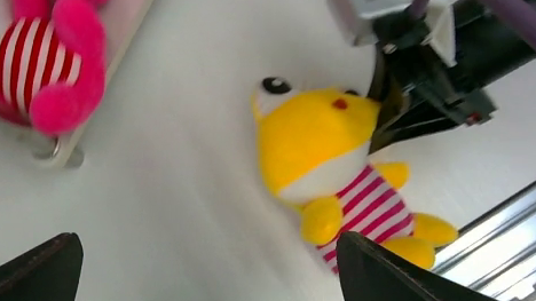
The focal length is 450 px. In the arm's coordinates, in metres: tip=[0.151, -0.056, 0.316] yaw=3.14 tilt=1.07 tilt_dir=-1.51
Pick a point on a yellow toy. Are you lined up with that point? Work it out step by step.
Yellow toy: at (314, 134)
Going straight down, the gripper lands at: (244, 265)
Offset right in the picture ≈ 0.057 m
Offset up in the picture ≈ 0.088 m
Picture right, in the arm's axes = (cos(yaw), sin(yaw)) = (cos(3.14), sin(3.14)) = (-1.000, 0.002)
Picture up, in the arm's axes = (-sin(yaw), cos(yaw)) = (-0.002, -1.000)
Move = offset right × picture right + offset up × picture up = 0.057 × (-1.000, 0.002) + 0.088 × (-0.002, -1.000) = (-0.057, -0.088) m
Goal = tip + move = (0.151, -0.056) + (-0.057, -0.088) = (0.094, -0.144) m
Distance to move = √((-0.057)² + (-0.088)²) = 0.105 m
Lined up (within 0.02 m)? 0.105 ≥ 0.02, so no
